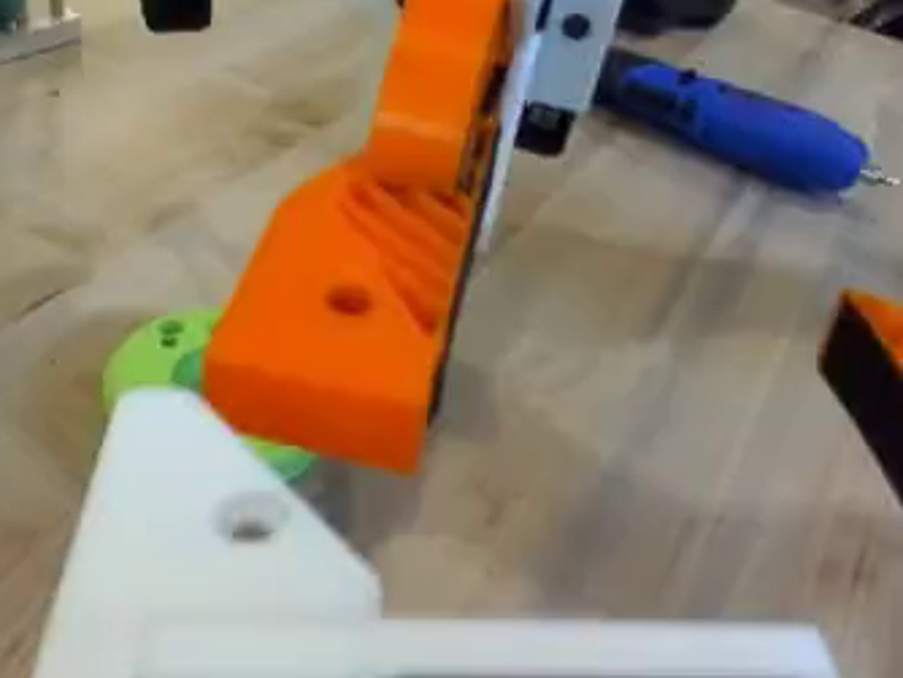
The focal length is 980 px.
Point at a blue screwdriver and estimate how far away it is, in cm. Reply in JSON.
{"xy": [766, 136], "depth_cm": 60.3}
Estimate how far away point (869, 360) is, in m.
0.15
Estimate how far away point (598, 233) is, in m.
0.54
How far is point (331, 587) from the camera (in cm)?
9.7
